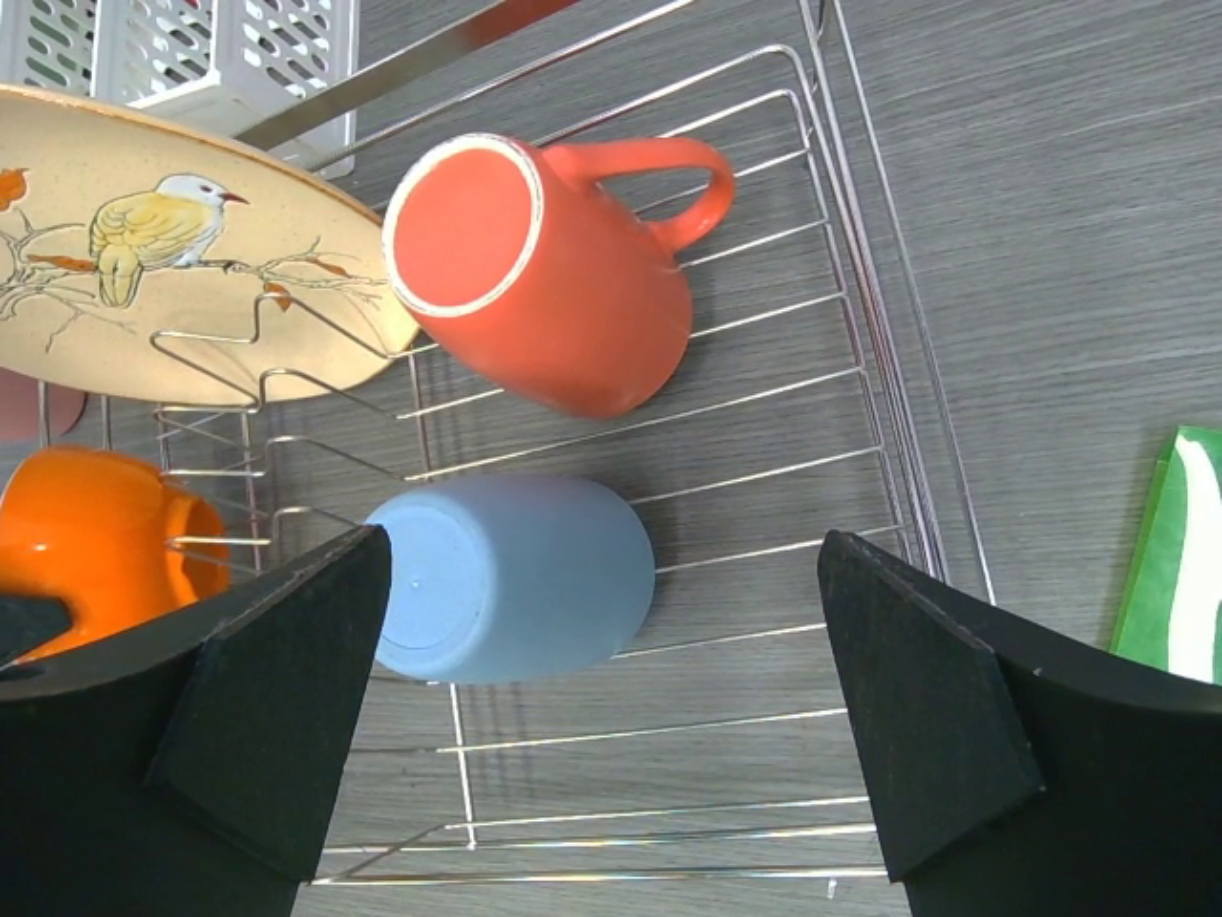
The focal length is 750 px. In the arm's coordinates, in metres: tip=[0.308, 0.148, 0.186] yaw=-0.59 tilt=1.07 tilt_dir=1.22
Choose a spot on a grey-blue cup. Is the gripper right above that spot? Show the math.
Grey-blue cup: at (506, 575)
Going straight down, the gripper lands at: (771, 560)
Offset right in the image ≈ -0.047 m
Offset up in the image ≈ -0.006 m
Image right, in the arm's axes = (cos(yaw), sin(yaw)) = (cos(-0.59), sin(-0.59)) = (0.831, -0.556)
Image up, in the arm's axes = (-sin(yaw), cos(yaw)) = (0.556, 0.831)
Move = offset right × image right + offset up × image up = -0.047 × (0.831, -0.556) + (-0.006) × (0.556, 0.831) = (-0.042, 0.021) m
Target = tip + move = (0.308, 0.148) + (-0.042, 0.021) = (0.266, 0.169) m
Length of the move = √((-0.042)² + 0.021²) = 0.047 m
Lined up (within 0.02 m)? 0.047 ≥ 0.02, so no
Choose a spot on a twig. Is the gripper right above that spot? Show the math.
Twig: at (216, 264)
Going straight down, the gripper lands at: (771, 560)
Offset right in the image ≈ -0.199 m
Offset up in the image ≈ 0.115 m
Image right, in the arm's axes = (cos(yaw), sin(yaw)) = (cos(-0.59), sin(-0.59)) = (0.831, -0.556)
Image up, in the arm's axes = (-sin(yaw), cos(yaw)) = (0.556, 0.831)
Move = offset right × image right + offset up × image up = -0.199 × (0.831, -0.556) + 0.115 × (0.556, 0.831) = (-0.101, 0.206) m
Target = tip + move = (0.308, 0.148) + (-0.101, 0.206) = (0.207, 0.354) m
Length of the move = √((-0.101)² + 0.206²) = 0.229 m
Lined up (within 0.02 m)? 0.229 ≥ 0.02, so no
